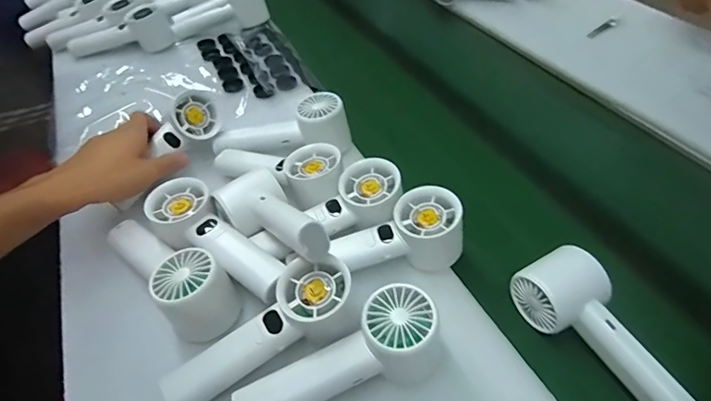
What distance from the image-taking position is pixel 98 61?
719 mm

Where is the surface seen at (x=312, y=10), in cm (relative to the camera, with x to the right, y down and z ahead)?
(-11.6, -51.2, 117.8)

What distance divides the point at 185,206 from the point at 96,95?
1.166 feet

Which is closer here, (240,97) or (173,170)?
(173,170)

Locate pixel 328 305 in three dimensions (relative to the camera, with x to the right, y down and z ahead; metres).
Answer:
(-0.020, 0.078, 0.325)

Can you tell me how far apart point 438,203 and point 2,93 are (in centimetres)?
102.3

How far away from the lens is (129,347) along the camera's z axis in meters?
0.365

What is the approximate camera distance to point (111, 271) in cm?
42.8

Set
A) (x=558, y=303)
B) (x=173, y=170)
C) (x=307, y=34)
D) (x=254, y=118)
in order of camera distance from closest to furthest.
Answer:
(x=558, y=303) < (x=173, y=170) < (x=254, y=118) < (x=307, y=34)

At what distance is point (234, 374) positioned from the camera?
1.059 ft

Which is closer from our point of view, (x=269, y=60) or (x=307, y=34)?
(x=269, y=60)

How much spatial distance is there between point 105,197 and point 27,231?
2.55 inches

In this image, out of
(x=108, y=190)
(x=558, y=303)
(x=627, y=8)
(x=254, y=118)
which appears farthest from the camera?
(x=627, y=8)

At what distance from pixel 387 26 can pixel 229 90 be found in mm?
570

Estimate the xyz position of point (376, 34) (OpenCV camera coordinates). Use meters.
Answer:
(0.052, -0.420, 1.105)

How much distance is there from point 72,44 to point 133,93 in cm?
19.6

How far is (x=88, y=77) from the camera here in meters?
0.695

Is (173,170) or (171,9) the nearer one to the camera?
(173,170)

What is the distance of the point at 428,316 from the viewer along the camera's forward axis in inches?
12.02

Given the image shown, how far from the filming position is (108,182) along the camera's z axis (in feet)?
1.314

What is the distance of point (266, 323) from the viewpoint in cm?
32.9

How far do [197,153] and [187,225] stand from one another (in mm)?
195

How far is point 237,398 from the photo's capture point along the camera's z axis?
0.306m
